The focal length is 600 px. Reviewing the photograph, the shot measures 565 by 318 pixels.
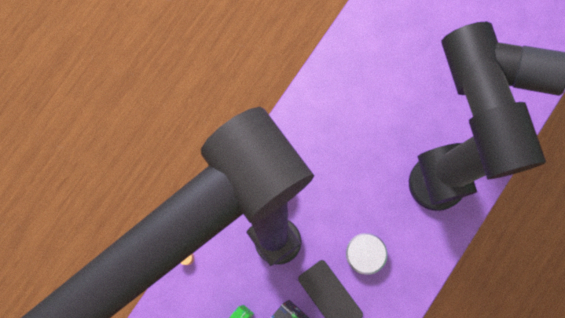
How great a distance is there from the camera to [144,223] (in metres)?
0.571

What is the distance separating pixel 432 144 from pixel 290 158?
823 millimetres

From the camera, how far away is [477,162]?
974 millimetres

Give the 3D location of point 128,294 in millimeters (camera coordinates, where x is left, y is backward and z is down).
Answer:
(149, -577, 130)

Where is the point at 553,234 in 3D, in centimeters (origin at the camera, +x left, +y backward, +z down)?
(-97.4, -214.5, 27.1)

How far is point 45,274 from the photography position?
226.2cm

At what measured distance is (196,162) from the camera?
230.0cm

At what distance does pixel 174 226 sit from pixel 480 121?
557mm

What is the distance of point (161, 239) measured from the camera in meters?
0.557

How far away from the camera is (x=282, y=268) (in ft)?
4.177

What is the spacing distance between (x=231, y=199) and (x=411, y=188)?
0.775m

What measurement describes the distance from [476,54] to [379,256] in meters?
0.459

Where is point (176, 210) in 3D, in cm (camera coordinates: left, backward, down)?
(9.8, -55.6, 4.8)

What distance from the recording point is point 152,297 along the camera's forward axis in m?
1.283

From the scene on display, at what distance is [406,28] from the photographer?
1354 mm

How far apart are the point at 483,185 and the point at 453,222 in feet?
0.337

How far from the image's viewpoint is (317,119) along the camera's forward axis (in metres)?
1.330

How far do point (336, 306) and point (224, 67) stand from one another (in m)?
1.353
